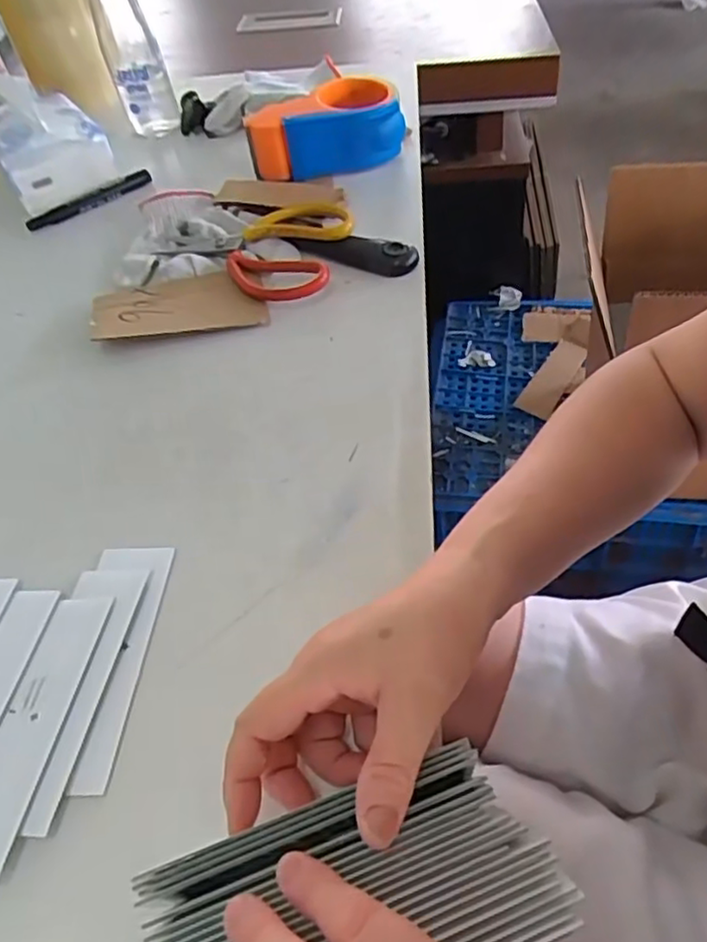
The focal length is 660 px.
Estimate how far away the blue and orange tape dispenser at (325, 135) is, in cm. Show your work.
Edges: (249, 148), (404, 114)
True size ≈ 16.2 cm
Size in pixels = sqrt((404 - 249)^2 + (148 - 114)^2) = 159 px
Distance = focal length * true size / size in pixels = 660 * 16.2 / 159 = 67.2 cm
